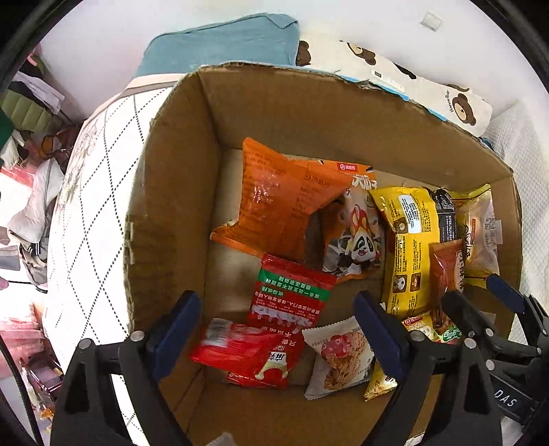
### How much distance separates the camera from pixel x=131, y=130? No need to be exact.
~19 centimeters.

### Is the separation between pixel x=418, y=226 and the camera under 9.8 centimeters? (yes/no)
No.

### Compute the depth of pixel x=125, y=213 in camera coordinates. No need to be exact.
~18 centimeters.

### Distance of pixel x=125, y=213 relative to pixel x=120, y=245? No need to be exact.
~3 centimeters.

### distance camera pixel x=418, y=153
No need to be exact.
~15 centimeters.

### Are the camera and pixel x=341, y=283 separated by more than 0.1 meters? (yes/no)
Yes.

